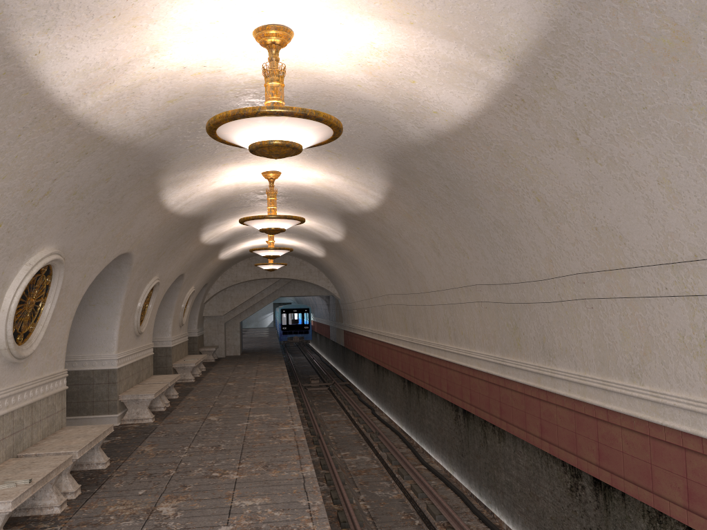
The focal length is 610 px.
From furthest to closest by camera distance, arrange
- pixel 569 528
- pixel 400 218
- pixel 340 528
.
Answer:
pixel 400 218
pixel 340 528
pixel 569 528

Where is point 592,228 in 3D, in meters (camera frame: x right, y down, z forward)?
(1.94, -0.29, 4.98)

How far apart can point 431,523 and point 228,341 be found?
18276mm

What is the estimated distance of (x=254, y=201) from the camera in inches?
462

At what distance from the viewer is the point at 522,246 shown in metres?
6.37

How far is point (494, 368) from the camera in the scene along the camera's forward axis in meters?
8.11

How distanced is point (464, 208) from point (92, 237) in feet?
14.7

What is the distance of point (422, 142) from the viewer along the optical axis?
6.32 metres

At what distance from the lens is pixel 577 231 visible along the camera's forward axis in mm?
5210

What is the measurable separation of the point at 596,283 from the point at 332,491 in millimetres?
5979

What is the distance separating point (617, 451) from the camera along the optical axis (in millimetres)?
5274

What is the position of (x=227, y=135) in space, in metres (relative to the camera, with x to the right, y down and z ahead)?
(-0.92, -0.94, 4.45)

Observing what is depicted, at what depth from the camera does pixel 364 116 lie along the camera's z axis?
6283 mm

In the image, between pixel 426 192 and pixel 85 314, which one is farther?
pixel 85 314

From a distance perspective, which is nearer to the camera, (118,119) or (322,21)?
(322,21)

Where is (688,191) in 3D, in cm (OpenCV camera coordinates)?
(206, -45, 377)

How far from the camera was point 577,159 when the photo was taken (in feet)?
15.0

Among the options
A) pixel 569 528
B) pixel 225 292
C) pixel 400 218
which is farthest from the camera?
pixel 225 292

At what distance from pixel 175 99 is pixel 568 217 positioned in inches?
143

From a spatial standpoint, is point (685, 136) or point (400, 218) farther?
point (400, 218)

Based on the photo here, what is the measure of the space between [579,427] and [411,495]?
4.38m

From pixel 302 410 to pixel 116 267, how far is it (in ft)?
29.3

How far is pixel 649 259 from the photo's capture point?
14.6 ft
